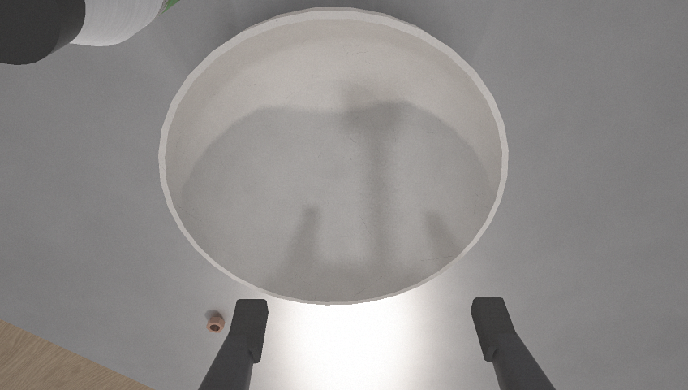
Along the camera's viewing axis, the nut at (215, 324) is 14.5 inches out.
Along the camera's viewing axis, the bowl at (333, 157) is 11.0 inches out.
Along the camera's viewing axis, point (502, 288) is 14.2 inches out.
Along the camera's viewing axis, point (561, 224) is 12.7 inches out.
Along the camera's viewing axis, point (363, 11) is 6.8 inches out.
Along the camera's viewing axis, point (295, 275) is 10.8 inches out.
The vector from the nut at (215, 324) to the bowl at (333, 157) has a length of 7.5 inches.
